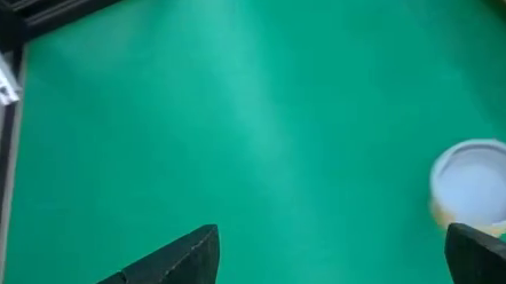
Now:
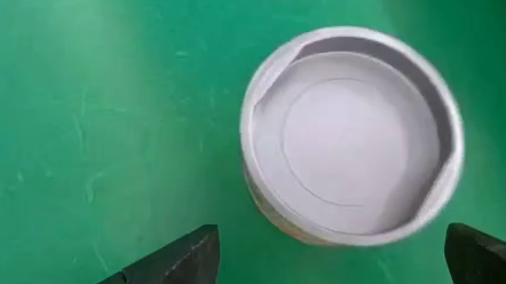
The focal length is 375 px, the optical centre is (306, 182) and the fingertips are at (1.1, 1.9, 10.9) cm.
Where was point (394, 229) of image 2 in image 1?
[505, 220]
